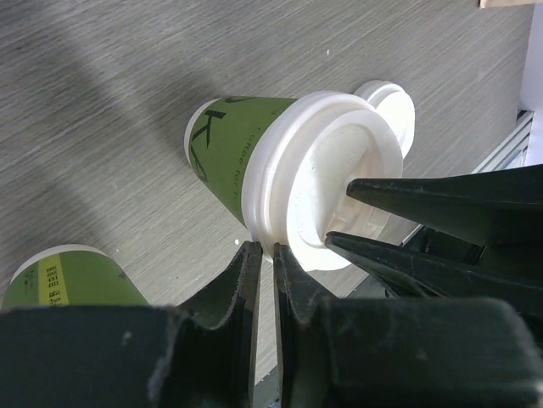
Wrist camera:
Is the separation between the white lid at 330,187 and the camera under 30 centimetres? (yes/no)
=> Yes.
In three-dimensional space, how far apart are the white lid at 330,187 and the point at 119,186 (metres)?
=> 0.14 metres.
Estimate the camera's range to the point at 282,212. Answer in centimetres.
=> 14 centimetres.
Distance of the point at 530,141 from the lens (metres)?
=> 0.62 metres.
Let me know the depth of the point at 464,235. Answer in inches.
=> 6 inches.
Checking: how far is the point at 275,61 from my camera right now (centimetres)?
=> 24 centimetres.
